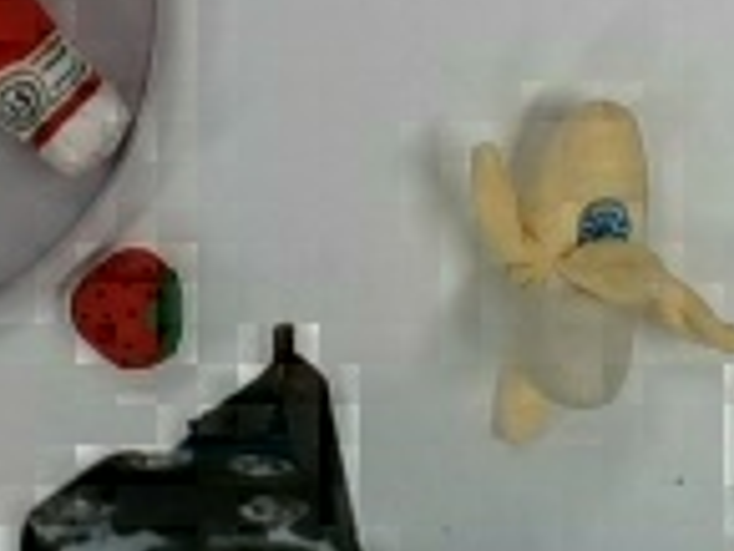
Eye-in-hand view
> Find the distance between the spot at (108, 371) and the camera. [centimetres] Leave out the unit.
57
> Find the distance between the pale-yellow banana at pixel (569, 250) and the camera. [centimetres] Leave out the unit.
58
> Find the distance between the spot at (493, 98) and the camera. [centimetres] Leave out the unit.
58
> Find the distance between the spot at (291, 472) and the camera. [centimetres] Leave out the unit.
13
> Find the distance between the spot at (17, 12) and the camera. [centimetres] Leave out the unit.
52
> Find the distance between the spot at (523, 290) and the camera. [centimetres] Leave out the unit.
58
